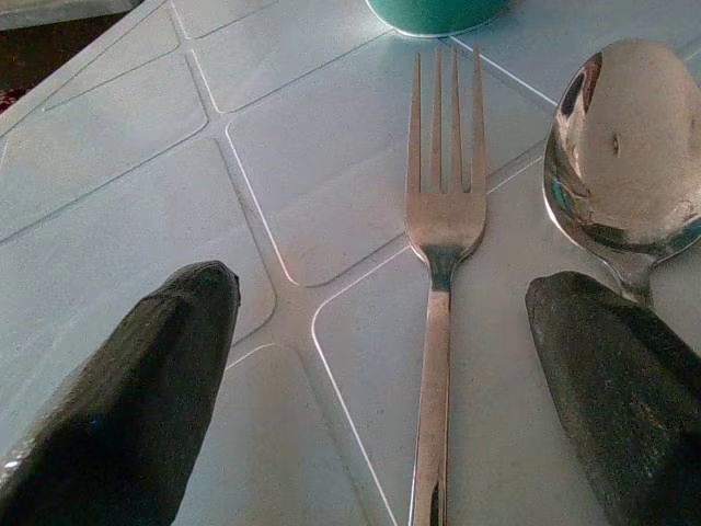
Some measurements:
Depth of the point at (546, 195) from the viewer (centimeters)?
About 11.6 centimeters from the camera.
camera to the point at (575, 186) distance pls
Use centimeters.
Maybe 10.9 centimeters.
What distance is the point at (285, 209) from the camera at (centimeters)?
13.7 centimeters from the camera.
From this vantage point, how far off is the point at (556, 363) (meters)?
It's roughly 0.089 meters from the lens.
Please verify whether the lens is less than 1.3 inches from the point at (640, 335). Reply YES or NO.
NO
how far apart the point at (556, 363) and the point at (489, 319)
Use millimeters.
Roughly 17 millimeters in a straight line.
